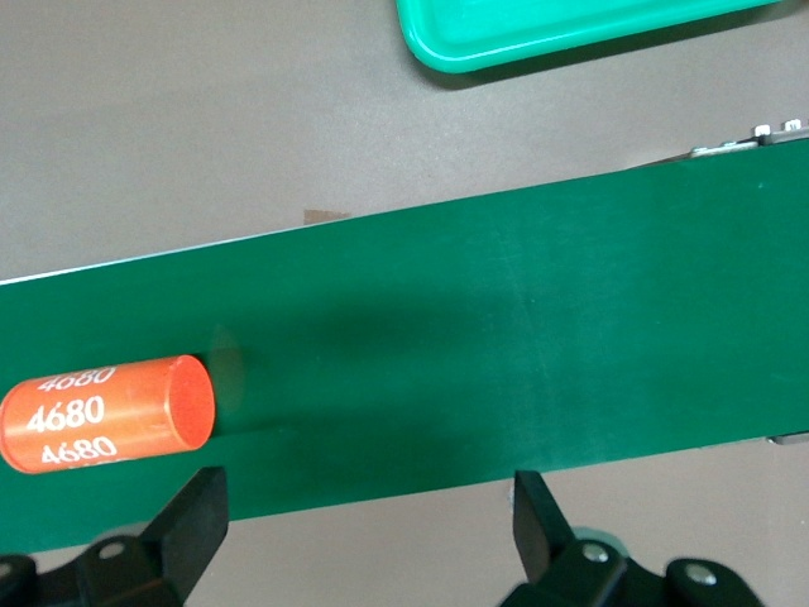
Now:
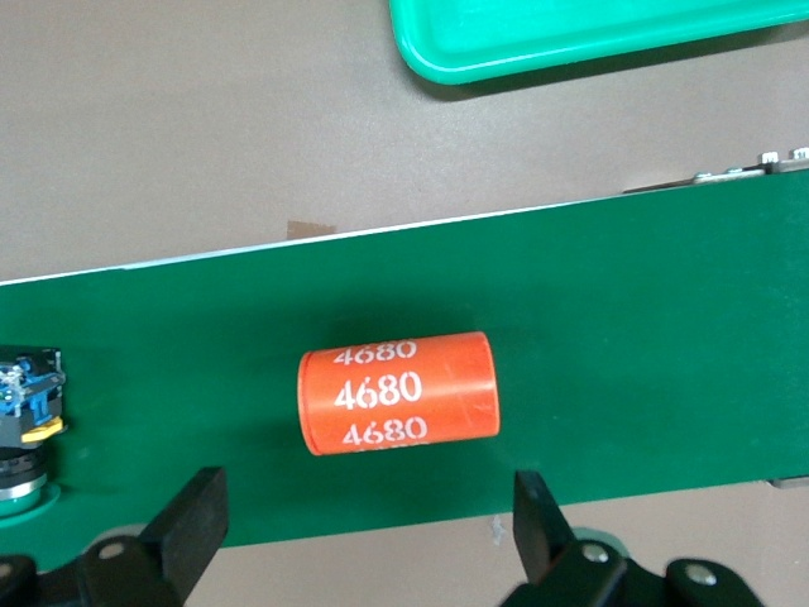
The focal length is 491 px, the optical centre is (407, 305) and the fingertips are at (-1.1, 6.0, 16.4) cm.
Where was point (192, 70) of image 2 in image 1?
[209, 68]
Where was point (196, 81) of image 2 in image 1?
[213, 79]
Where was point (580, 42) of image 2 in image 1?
[579, 28]
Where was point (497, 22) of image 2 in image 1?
[498, 11]
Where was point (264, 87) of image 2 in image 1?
[278, 83]
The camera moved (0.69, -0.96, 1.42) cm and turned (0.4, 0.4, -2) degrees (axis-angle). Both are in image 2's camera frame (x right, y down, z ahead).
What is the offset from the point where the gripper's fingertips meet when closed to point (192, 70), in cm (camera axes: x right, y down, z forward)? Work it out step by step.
Same point in image 1: (209, 68)
Lens distortion: small
Without the rotation = (209, 68) rotated by (-0.4, -0.4, 2) degrees = (214, 65)
Disparity in x = 214 − 192 = 22 px
Pixels from centre = 214 − 407 = -193 px
Depth = (focal length × move right − pixels from centre × move ahead) / disparity = (491 × 0.69 − (-193) × 1.42) / 22 = (338.79 − (-274.06)) / 22 = 612.85 / 22 = 27.9 cm
Right of the camera ≈ -12.4 cm
Down from the camera ≈ -13.5 cm
From the fingertips = (right, down, depth) − fingertips = (-12.4, -13.5, 27.9) − (-1.1, 6.0, 16.4) = (-11.3, -19.5, 11.5) cm
Would the fingertips close on that exact spot? no
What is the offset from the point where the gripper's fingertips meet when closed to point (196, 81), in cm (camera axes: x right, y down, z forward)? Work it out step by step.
Same point in image 1: (213, 79)
Lens distortion: small
Without the rotation = (213, 79) rotated by (-0.4, -0.4, 2) degrees = (218, 76)
Disparity in x = 218 − 196 = 22 px
Pixels from centre = 218 − 407 = -189 px
Depth = (focal length × move right − pixels from centre × move ahead) / disparity = (491 × 0.69 − (-189) × 1.42) / 22 = (338.79 − (-268.38)) / 22 = 607.17 / 22 = 27.6 cm
Right of the camera ≈ -12.0 cm
Down from the camera ≈ -12.7 cm
From the fingertips = (right, down, depth) − fingertips = (-12.0, -12.7, 27.6) − (-1.1, 6.0, 16.4) = (-10.9, -18.7, 11.2) cm
Would the fingertips close on that exact spot? no
